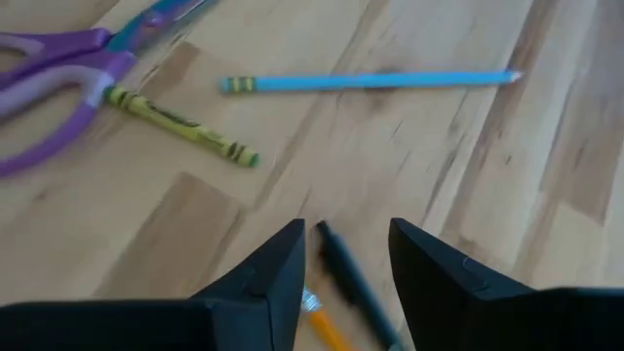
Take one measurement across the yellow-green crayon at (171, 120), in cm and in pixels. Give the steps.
Physical size ≈ 8.5 cm
Edges: (107, 91), (258, 161)
Size in the image = sqrt((258 - 107)^2 + (161 - 91)^2) = 166 px
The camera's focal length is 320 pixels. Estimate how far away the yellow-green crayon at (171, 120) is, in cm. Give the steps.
Depth = focal length * physical size / size in the image = 320 * 8.5 / 166 = 16.4 cm
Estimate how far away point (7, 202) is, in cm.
14.5
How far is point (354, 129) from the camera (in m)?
0.180
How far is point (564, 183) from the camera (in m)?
0.189
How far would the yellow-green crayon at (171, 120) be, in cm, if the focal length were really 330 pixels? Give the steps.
Depth = focal length * physical size / size in the image = 330 * 8.5 / 166 = 16.9 cm
